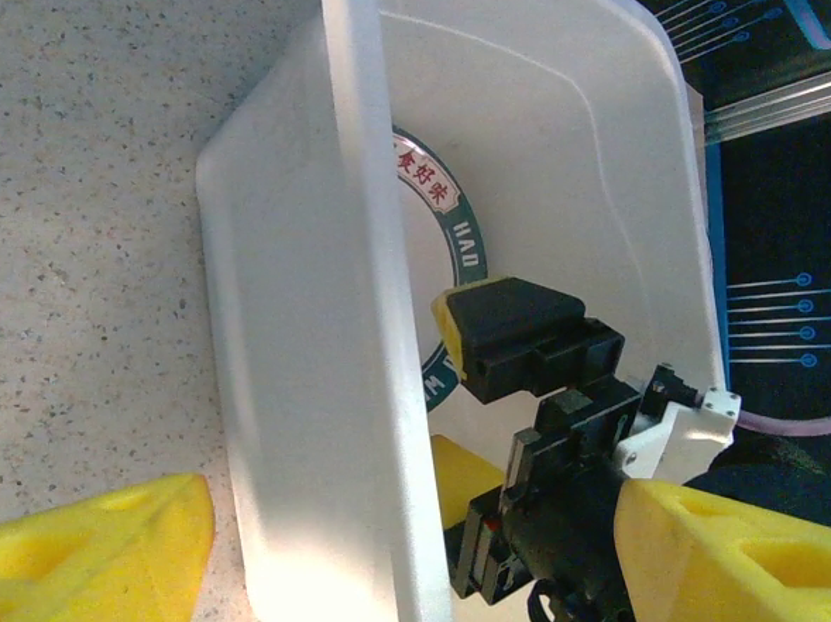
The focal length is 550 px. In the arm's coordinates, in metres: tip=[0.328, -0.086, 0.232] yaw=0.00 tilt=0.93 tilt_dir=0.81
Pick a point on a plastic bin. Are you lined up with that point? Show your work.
Plastic bin: at (535, 76)
Spot straight below the gripper: (98, 430)
Gap right in the image ~ 0.179 m
Gap up in the image ~ 0.194 m
Image right, in the arm's axes = (cos(yaw), sin(yaw)) = (cos(0.00), sin(0.00)) = (1.000, 0.000)
Image up, in the arm's axes = (-sin(yaw), cos(yaw)) = (0.000, 1.000)
Move = gap right * image right + gap up * image up = 0.179 * (1.000, 0.000) + 0.194 * (0.000, 1.000) = (0.179, 0.194) m
Target = tip + move = (0.328, -0.086) + (0.179, 0.194) = (0.507, 0.108) m
Length of the move = sqrt(0.179**2 + 0.194**2) = 0.264 m
Lined up (within 0.02 m)? 0.264 >= 0.02, so no
